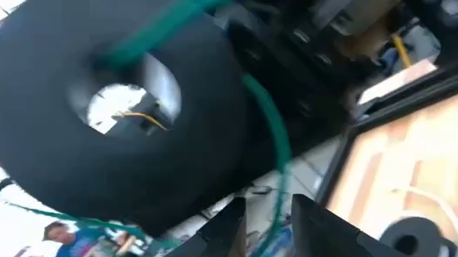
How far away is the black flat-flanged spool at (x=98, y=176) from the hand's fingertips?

~6.2 centimetres.

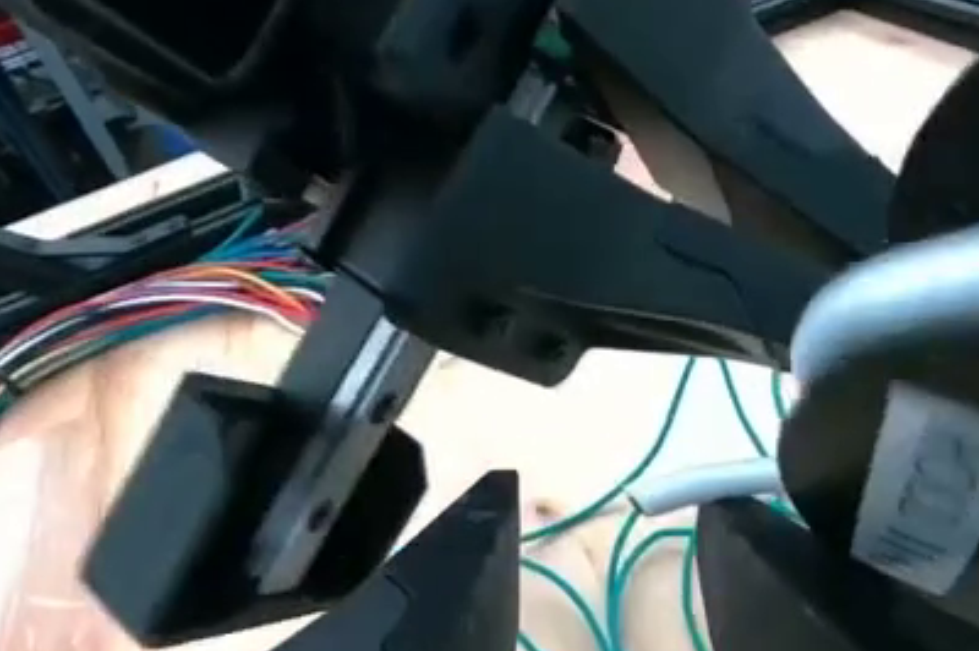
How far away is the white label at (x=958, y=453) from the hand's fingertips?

~5.0 centimetres.

